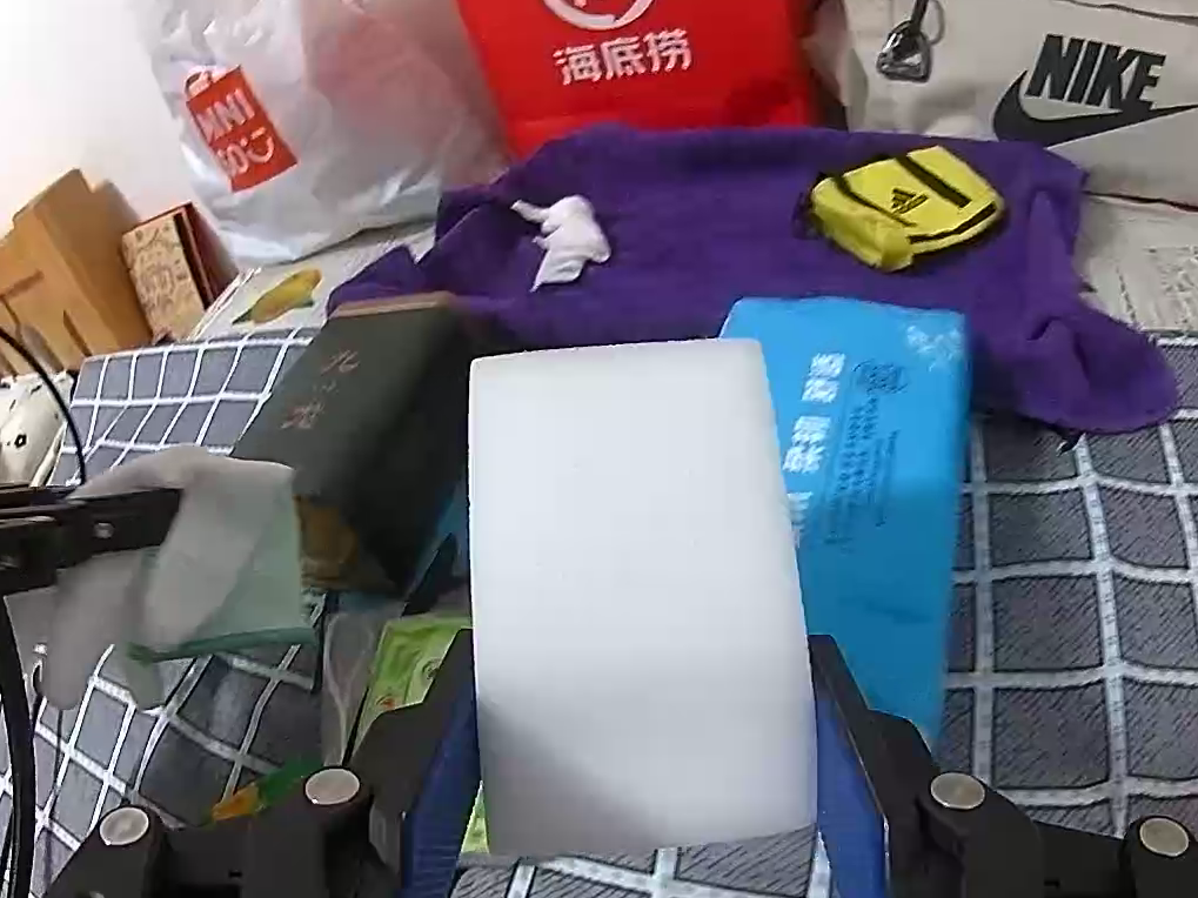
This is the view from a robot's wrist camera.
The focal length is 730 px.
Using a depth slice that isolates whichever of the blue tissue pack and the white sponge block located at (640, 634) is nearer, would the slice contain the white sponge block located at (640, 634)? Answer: yes
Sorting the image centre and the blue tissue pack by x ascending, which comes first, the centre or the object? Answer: the centre
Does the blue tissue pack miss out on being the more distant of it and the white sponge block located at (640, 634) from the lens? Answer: no
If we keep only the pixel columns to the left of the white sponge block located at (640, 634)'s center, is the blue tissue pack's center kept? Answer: no
